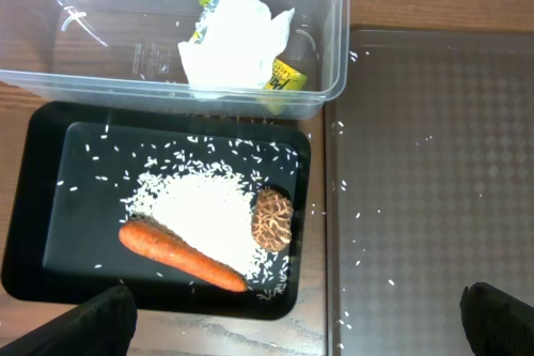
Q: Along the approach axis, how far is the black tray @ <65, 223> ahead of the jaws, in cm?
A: 22.7 centimeters.
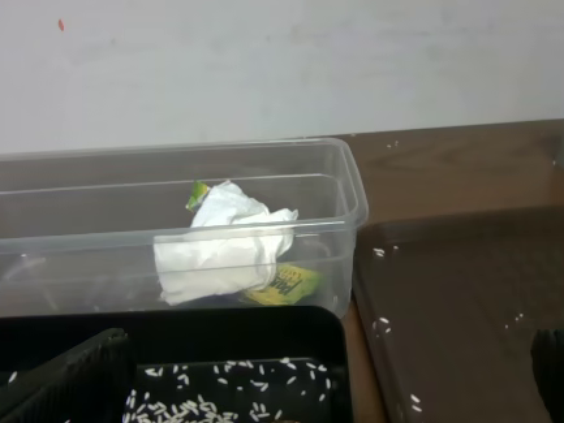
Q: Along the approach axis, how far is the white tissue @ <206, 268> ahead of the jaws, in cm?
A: 15.1 centimeters.
